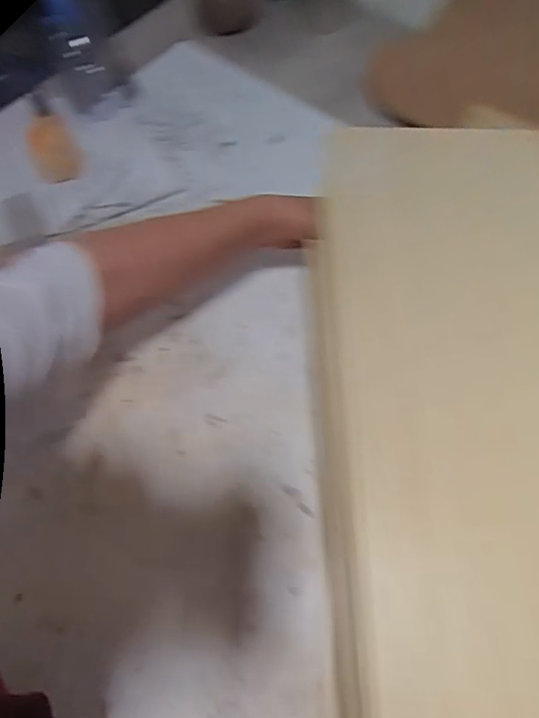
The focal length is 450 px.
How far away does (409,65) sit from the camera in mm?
738

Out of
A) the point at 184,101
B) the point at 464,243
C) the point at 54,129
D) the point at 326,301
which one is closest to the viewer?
the point at 464,243

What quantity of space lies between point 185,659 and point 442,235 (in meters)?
0.46

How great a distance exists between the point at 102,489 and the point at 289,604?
0.675 ft

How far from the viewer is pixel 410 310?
1.661 ft

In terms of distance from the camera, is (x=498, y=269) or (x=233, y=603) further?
(x=498, y=269)

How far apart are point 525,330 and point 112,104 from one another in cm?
65.5

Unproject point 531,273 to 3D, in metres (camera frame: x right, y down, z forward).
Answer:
(0.283, -0.092, 0.488)

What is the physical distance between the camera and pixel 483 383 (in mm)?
520

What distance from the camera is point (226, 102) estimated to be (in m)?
0.67

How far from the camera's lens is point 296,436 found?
464 millimetres

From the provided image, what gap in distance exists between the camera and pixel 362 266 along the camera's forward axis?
485 millimetres

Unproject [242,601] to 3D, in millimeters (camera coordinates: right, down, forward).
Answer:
(-23, 212, 396)

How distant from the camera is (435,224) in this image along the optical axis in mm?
449

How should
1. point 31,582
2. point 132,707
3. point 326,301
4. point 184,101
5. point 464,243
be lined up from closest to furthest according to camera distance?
1. point 132,707
2. point 31,582
3. point 464,243
4. point 326,301
5. point 184,101

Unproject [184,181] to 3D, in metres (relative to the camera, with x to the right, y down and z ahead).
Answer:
(-0.117, -0.244, 0.624)

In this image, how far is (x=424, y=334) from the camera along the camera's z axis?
1.693 feet

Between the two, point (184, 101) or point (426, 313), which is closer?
point (426, 313)

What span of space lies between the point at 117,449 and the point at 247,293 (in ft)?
0.74

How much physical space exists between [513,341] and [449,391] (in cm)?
9.0

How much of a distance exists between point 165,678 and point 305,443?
0.23 m

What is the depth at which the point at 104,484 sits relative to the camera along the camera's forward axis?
1.463ft
